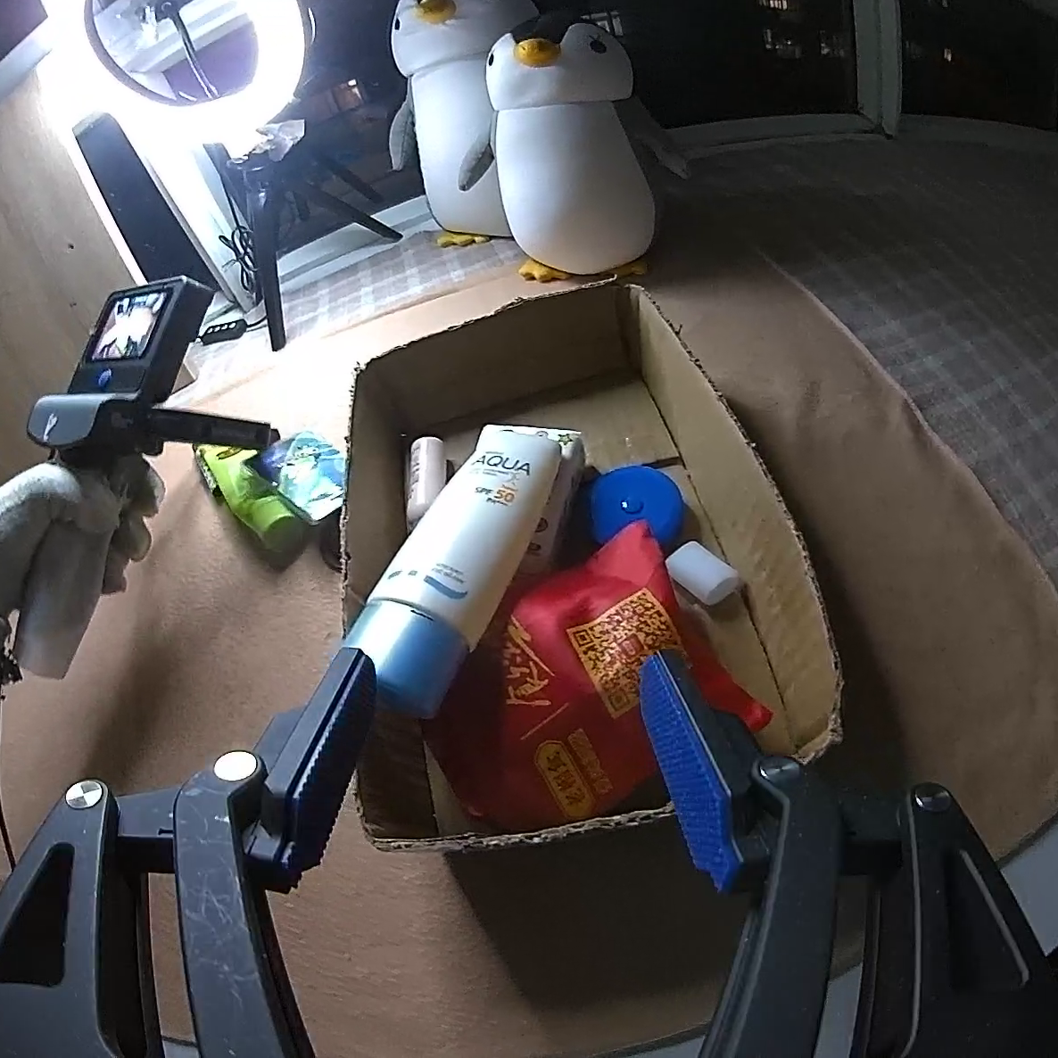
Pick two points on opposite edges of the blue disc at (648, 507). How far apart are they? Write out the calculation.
True size ≈ 4.5 cm
Endpoints: (590, 502), (684, 511)
Size in the image = √((684 − 590)² + (511 − 502)²) = 94 px
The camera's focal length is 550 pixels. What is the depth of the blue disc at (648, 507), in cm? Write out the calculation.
Distance = focal length × true size ÷ size in the image = 550 × 4.5 ÷ 94 = 26.3 cm
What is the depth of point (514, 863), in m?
0.19
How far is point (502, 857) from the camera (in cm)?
19.6
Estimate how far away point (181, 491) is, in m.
0.39
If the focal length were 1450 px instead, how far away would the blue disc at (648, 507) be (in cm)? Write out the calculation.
Distance = focal length × true size ÷ size in the image = 1450 × 4.5 ÷ 94 = 69.4 cm
